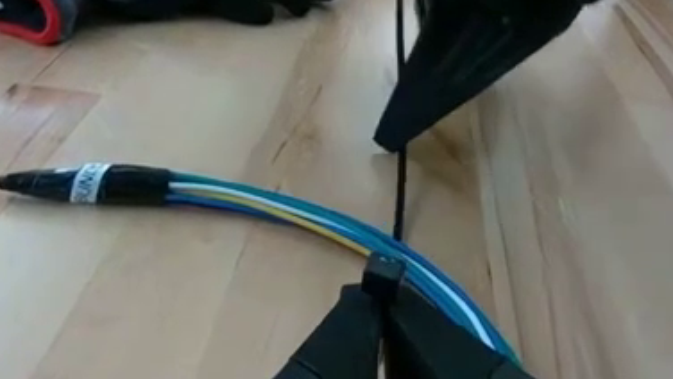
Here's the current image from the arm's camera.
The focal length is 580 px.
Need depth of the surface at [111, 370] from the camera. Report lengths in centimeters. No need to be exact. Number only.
17

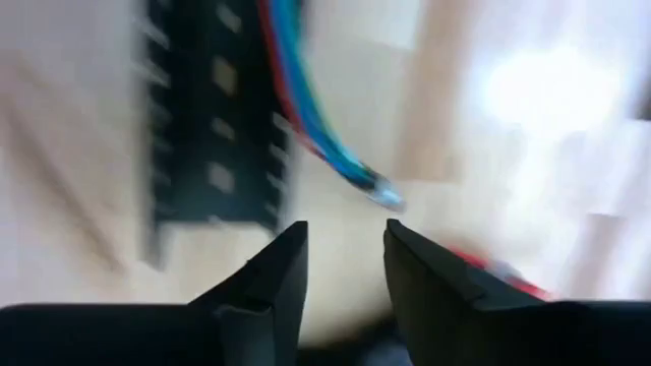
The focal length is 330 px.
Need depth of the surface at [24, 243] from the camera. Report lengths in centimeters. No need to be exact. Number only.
15

